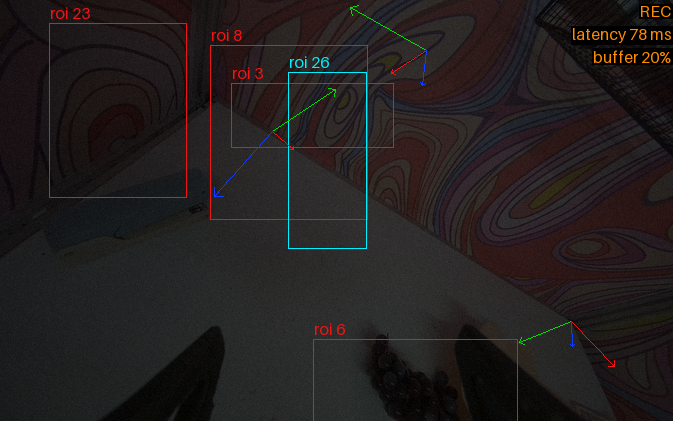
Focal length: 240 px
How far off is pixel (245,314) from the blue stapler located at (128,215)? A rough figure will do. 0.17 meters.
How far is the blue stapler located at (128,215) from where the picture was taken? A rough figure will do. 0.24 meters.
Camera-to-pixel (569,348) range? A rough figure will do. 0.62 meters.
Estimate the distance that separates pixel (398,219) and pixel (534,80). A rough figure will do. 0.34 meters.
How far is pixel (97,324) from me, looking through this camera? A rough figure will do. 0.23 meters.
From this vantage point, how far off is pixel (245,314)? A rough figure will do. 0.30 meters.
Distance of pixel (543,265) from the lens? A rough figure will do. 0.64 meters.
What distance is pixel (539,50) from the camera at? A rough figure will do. 0.37 meters.
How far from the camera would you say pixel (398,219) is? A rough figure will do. 0.57 meters.
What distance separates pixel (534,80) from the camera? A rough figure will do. 0.40 meters.
